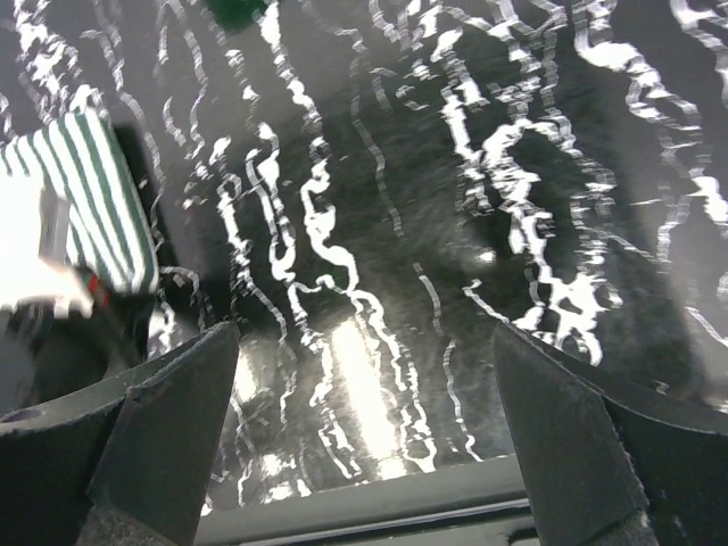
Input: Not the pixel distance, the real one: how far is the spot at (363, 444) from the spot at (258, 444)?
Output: Straight line: 0.091 metres.
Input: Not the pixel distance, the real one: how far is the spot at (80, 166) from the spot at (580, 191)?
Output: Straight line: 0.401 metres.
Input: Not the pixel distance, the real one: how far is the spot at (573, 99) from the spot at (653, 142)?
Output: Straight line: 0.055 metres.
